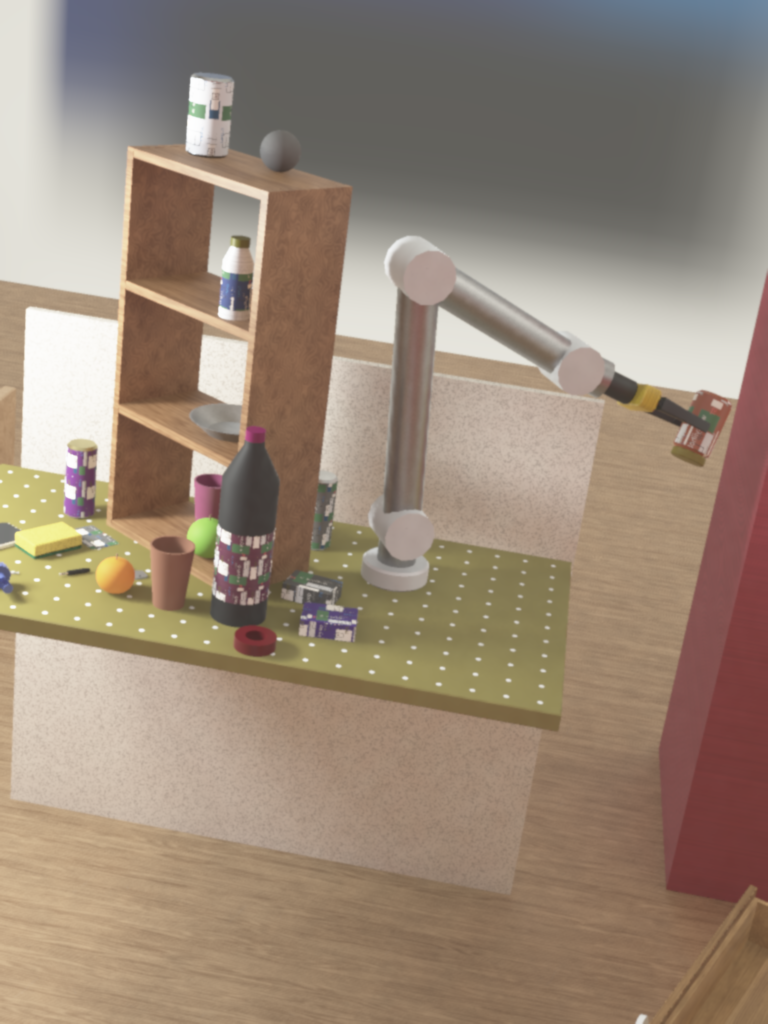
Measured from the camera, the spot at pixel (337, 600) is 7.9 feet away.
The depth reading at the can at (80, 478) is 8.4 feet.
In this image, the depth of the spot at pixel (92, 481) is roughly 8.4 feet.
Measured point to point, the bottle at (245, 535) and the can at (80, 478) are 1.5 feet apart.
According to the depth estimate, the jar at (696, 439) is 8.4 feet from the camera.
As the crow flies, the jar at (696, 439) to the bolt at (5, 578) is 3.9 feet.
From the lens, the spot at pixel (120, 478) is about 8.4 feet away.
